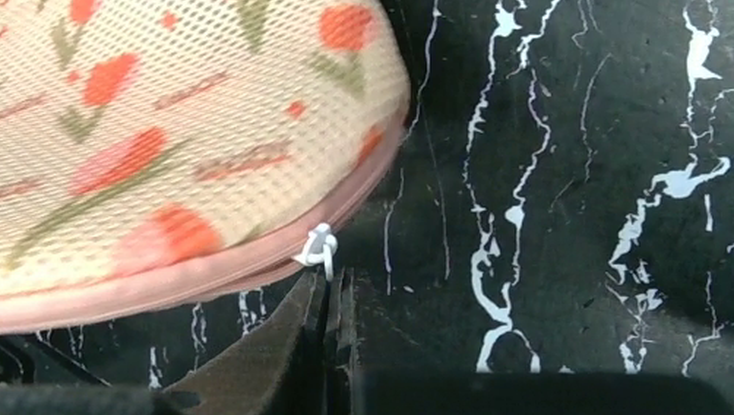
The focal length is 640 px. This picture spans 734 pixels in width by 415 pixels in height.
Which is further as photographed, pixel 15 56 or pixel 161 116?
pixel 15 56

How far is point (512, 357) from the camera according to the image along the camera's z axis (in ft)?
0.780

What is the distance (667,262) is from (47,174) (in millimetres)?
185

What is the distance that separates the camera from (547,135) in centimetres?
22.1

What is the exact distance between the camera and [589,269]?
21.7 centimetres

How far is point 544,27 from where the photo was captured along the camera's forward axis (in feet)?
0.712

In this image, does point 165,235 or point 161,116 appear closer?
point 165,235

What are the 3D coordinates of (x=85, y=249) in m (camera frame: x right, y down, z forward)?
(-0.059, 0.009, 0.133)

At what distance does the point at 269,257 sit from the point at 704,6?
0.150 m

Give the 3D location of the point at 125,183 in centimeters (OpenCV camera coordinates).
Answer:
(-5.7, -0.6, 15.0)

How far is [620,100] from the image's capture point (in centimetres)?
20.5

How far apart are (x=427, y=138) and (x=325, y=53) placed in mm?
91

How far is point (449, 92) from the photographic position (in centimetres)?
24.1

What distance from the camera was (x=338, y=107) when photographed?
0.499 ft

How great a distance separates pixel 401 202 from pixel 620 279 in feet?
0.294

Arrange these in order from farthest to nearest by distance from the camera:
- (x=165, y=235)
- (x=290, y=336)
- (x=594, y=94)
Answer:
(x=594, y=94), (x=165, y=235), (x=290, y=336)

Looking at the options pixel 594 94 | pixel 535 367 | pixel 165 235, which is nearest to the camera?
pixel 165 235

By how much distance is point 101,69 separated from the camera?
0.633ft

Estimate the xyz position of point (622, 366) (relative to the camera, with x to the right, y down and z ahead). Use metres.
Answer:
(0.087, 0.054, 0.214)

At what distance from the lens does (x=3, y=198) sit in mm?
158

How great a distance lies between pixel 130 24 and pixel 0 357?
403mm

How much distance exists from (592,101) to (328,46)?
9.6cm

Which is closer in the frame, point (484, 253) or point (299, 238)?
point (299, 238)
